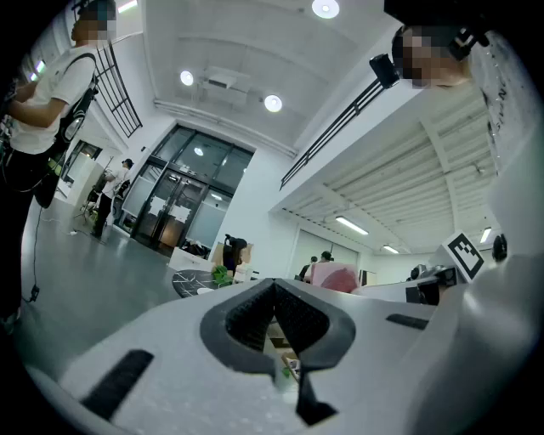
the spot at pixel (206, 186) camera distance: 12.8 feet
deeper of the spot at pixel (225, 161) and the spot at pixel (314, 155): the spot at pixel (225, 161)
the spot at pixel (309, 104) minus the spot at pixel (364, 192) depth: 3.3 feet
